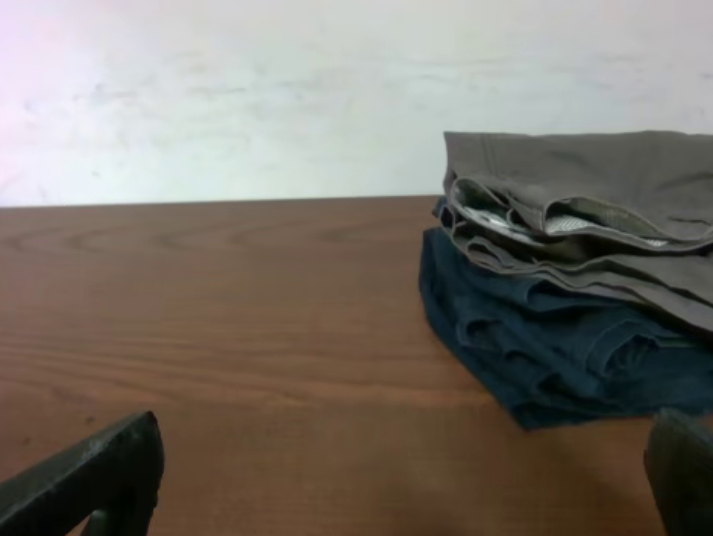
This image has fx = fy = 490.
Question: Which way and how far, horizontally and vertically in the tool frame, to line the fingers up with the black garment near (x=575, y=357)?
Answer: right by 114 millimeters, down by 115 millimeters

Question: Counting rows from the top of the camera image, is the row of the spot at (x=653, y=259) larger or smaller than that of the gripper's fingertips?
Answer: smaller

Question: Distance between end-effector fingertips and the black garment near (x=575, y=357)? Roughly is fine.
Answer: 257 millimeters

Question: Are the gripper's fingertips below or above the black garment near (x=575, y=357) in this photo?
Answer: below

